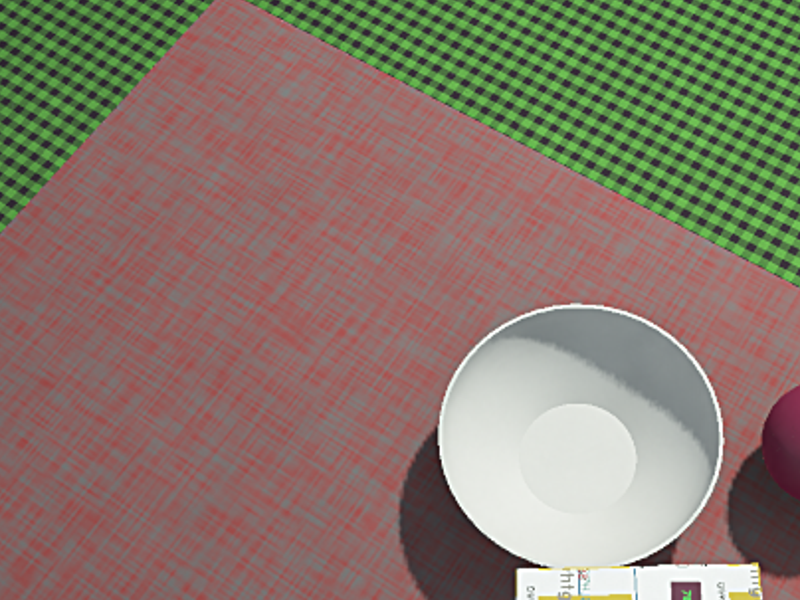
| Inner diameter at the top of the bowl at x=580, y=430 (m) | 0.144 |
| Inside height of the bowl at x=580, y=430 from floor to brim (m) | 0.042 |
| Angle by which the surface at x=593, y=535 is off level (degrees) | 36 |
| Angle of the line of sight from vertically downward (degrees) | 28 |
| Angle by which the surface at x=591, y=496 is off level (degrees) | 0 |
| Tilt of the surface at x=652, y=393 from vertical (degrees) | 51 |
